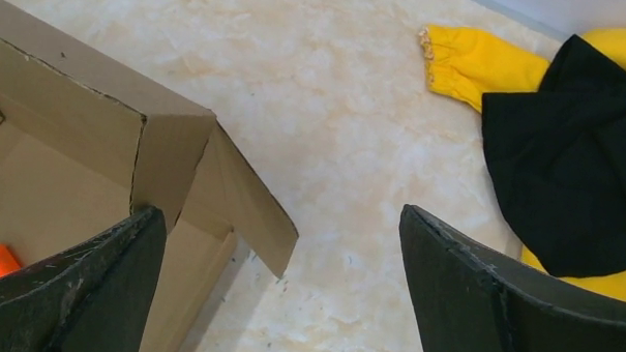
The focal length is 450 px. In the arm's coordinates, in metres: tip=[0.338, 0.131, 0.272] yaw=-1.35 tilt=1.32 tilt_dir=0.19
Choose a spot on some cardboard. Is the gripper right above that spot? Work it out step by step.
Cardboard: at (60, 143)
Going straight down, the gripper lands at: (257, 308)
Offset right in the image ≈ -0.183 m
Offset up in the image ≈ 0.137 m
Image right, in the arm's axes = (cos(yaw), sin(yaw)) = (cos(-1.35), sin(-1.35)) = (0.219, -0.976)
Image up, in the arm's axes = (-sin(yaw), cos(yaw)) = (0.976, 0.219)
Move = offset right × image right + offset up × image up = -0.183 × (0.219, -0.976) + 0.137 × (0.976, 0.219) = (0.094, 0.209) m
Target = tip + move = (0.338, 0.131) + (0.094, 0.209) = (0.432, 0.340) m
Length of the move = √(0.094² + 0.209²) = 0.229 m
Lined up (within 0.02 m)? 0.229 ≥ 0.02, so no
